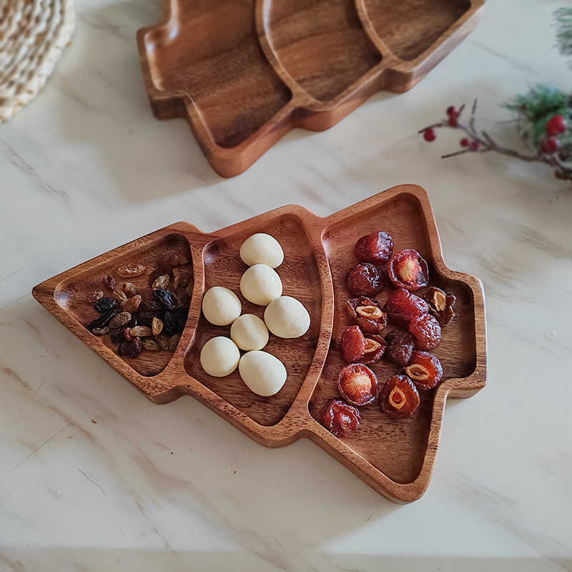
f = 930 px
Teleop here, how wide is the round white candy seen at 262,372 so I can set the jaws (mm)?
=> About 32 mm.
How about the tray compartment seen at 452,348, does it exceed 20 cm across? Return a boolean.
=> False
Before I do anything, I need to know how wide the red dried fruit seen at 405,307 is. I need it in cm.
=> About 2.5 cm.
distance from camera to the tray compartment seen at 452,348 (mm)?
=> About 618 mm.
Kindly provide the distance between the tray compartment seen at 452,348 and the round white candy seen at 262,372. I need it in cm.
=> About 13.0 cm.
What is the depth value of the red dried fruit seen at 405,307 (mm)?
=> About 613 mm.
